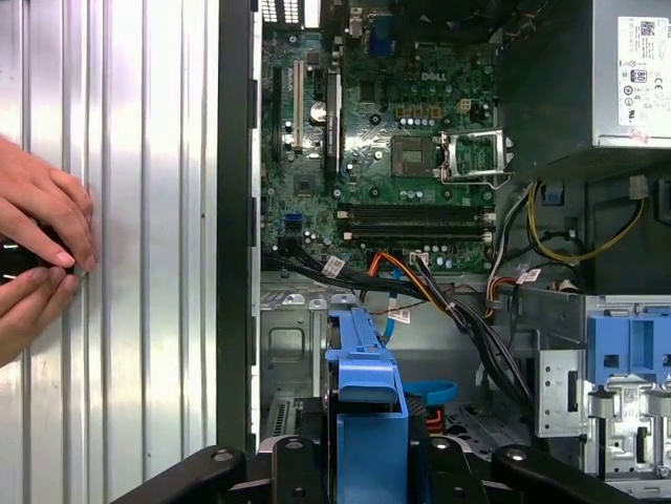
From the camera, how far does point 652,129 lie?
0.964 feet

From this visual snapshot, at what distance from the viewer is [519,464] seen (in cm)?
10.9

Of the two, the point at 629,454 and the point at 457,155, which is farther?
the point at 457,155

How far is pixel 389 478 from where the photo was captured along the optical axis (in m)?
0.119

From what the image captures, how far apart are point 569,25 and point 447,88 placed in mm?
123

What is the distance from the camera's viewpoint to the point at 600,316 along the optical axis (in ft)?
0.933

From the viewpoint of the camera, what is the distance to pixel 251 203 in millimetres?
268

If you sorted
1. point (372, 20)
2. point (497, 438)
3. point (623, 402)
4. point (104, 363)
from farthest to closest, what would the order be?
point (104, 363), point (372, 20), point (497, 438), point (623, 402)

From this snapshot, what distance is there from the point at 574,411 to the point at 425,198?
0.757ft

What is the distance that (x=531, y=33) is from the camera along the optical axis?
14.63 inches

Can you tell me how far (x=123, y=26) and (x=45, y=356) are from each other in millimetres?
350

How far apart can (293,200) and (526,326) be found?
0.823 feet

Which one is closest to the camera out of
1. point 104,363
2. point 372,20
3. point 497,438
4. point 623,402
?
point 623,402

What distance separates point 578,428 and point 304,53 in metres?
0.406

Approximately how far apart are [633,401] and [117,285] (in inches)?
18.19

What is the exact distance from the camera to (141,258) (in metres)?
0.430

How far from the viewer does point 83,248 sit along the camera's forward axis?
0.392m

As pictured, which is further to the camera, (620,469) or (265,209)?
(265,209)

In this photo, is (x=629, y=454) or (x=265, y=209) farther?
(x=265, y=209)

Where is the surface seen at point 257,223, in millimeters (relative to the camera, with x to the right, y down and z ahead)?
(-49, -22, 268)

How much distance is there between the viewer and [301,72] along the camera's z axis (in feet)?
1.343

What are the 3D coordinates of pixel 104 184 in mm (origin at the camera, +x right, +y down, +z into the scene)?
(-237, -75, 427)

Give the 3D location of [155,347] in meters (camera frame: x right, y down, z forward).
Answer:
(-0.184, 0.094, 0.430)
